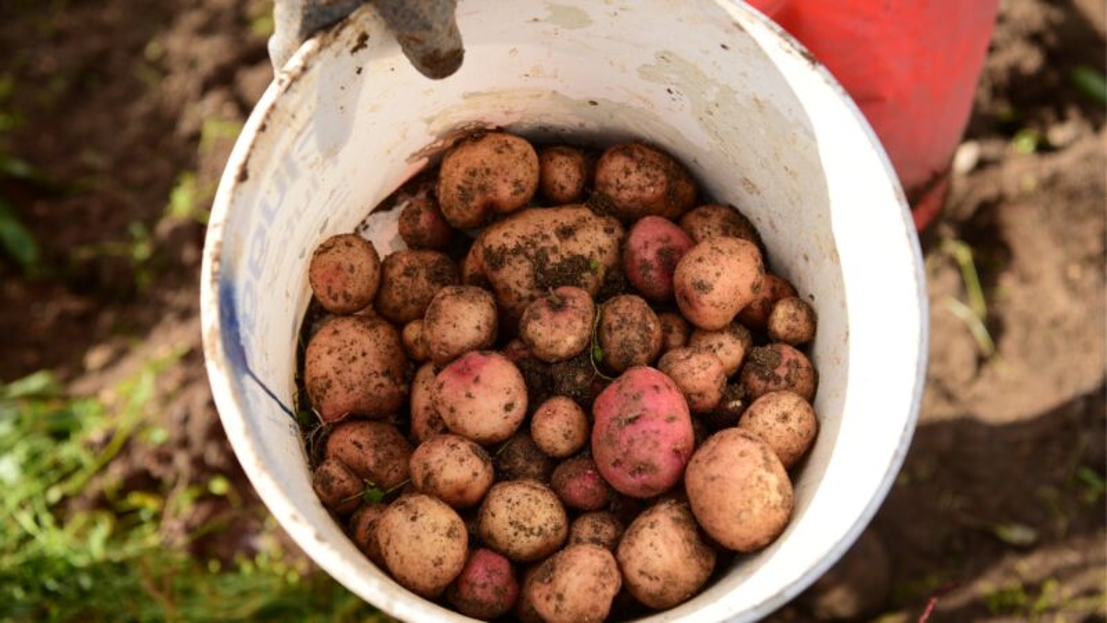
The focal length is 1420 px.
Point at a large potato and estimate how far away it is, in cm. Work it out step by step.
Pixel: (547, 254)
Endpoints: (482, 272), (623, 233)
Apparent size = sqrt((623 - 482)^2 + (272 - 233)^2) = 146 px
Actual size ≈ 8.3 cm
Depth = focal length * actual size / apparent size = 1420 * 8.3 / 146 = 80.7 cm
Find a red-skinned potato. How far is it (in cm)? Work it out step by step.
Pixel: (354, 368)
Endpoints: (345, 417), (363, 317)
Apparent size = sqrt((363 - 345)^2 + (417 - 317)^2) = 102 px
Actual size ≈ 5.5 cm
Depth = focal length * actual size / apparent size = 1420 * 5.5 / 102 = 76.6 cm
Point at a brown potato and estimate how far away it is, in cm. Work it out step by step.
Pixel: (739, 490)
Endpoints: (717, 432), (761, 547)
Apparent size = sqrt((761 - 717)^2 + (547 - 432)^2) = 123 px
Actual size ≈ 6.0 cm
Depth = focal length * actual size / apparent size = 1420 * 6.0 / 123 = 69.3 cm
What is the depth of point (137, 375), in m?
1.05
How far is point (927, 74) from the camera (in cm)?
86.9
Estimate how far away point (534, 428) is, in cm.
76.0
